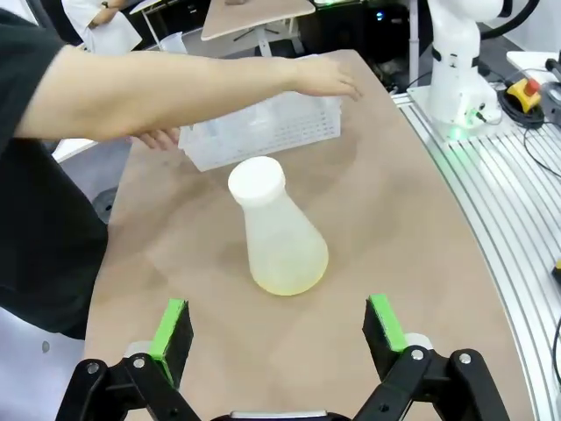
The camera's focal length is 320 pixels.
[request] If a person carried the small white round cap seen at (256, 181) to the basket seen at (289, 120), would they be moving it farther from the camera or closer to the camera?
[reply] Farther.
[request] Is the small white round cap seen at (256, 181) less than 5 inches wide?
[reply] Yes.
